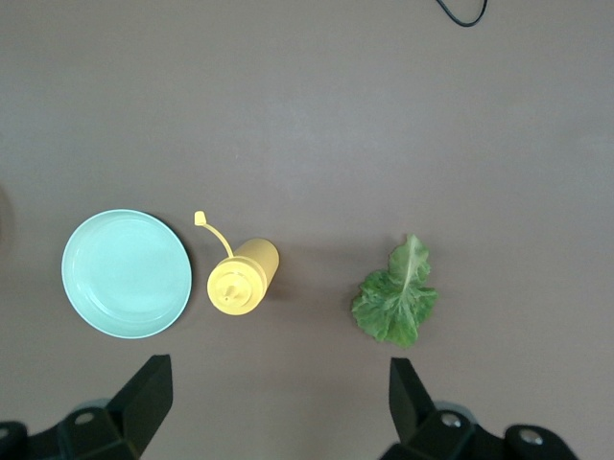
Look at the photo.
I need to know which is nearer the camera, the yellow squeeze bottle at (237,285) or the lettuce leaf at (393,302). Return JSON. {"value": "yellow squeeze bottle"}
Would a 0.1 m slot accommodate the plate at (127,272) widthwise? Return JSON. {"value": false}
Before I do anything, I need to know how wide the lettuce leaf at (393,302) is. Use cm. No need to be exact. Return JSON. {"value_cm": 13}
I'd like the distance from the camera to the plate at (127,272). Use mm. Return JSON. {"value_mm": 569}
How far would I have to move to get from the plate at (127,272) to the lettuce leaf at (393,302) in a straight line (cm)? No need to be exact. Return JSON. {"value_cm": 41}
